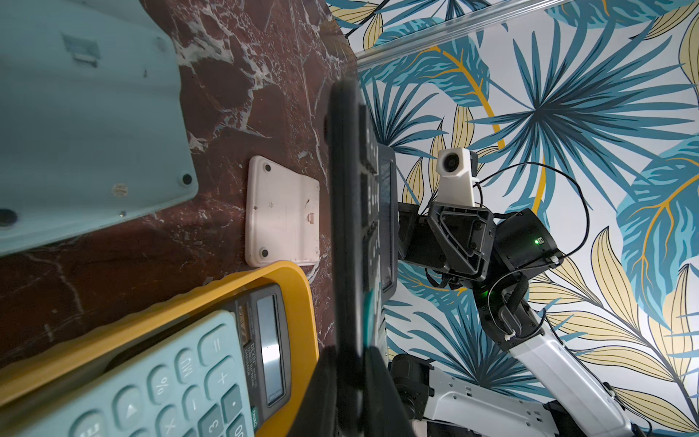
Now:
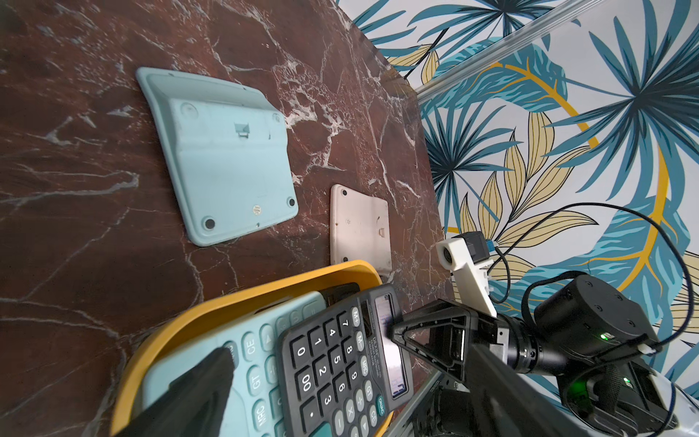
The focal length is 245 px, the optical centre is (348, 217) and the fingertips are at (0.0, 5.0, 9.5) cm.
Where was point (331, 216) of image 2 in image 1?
[249, 197]
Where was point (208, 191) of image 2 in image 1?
out of view
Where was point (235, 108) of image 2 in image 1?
[65, 6]
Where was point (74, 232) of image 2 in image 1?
out of view
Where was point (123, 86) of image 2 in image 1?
out of view
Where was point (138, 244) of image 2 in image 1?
out of view
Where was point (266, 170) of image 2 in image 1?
[139, 129]
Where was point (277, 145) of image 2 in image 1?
[162, 89]
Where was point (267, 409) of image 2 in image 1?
out of view
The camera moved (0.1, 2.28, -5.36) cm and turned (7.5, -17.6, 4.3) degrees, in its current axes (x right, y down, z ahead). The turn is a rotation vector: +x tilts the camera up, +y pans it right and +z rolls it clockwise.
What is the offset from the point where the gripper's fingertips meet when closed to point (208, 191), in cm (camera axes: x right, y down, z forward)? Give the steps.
In image 1: out of view, so can't triangulate
Estimated depth ≈ 20.7 cm
Right of the camera = (x - centre x) * depth / focal length = (208 - 348) * 20.7 / 245 = -11.8 cm
Down from the camera = (y - centre y) * depth / focal length = (191 - 217) * 20.7 / 245 = -2.2 cm
Offset = (right, down, depth) - fingertips = (-11.8, -2.2, 20.7) - (0.0, 5.0, 9.5) = (-11.8, -7.2, 11.2) cm
Would the fingertips close on that exact spot? no
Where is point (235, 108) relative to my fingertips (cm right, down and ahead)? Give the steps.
In image 1: (65, 6)
Lens distortion: small
Without the rotation = (65, 6) rotated by (-7.5, 17.6, -4.3) degrees = (202, 108)
Parallax in x = 202 - 235 = -33 px
Pixels from centre = 202 - 348 = -146 px
Depth = (focal length * move right - pixels from centre * move ahead) / parallax = (245 * 0.1 - (-146) * (-5.36)) / (-33) = (24.5 - 782.56) / (-33) = -758.06 / (-33) = 23.0 cm
Right of the camera ≈ -10.7 cm
Down from the camera ≈ -9.6 cm
Offset = (right, down, depth) - fingertips = (-10.7, -9.6, 23.0) - (0.0, 5.0, 9.5) = (-10.7, -14.6, 13.5) cm
Would the fingertips close on that exact spot? no
